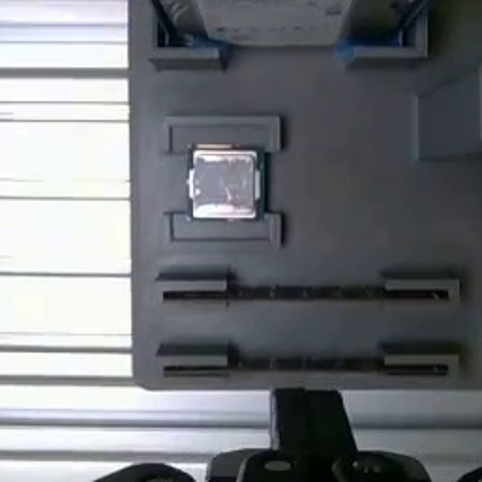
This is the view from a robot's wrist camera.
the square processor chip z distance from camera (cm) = 35.6
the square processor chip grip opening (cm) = 3.5
